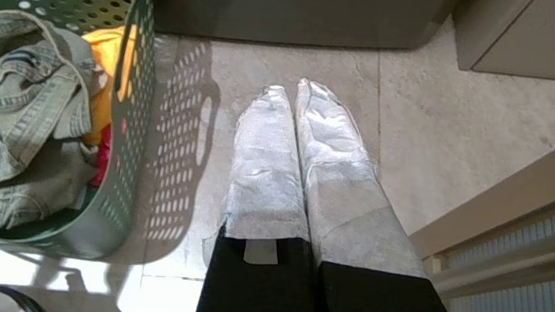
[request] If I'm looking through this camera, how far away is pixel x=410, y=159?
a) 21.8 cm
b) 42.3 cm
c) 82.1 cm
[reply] c) 82.1 cm
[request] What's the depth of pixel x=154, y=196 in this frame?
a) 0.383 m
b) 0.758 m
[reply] b) 0.758 m
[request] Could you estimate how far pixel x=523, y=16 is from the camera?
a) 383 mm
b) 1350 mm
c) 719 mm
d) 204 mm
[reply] c) 719 mm
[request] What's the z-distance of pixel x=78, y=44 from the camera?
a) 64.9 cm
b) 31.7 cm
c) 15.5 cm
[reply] a) 64.9 cm
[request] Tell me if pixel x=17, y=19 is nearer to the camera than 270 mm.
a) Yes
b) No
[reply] b) No
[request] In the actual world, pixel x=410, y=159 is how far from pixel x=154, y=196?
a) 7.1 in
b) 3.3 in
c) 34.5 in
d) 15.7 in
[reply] d) 15.7 in
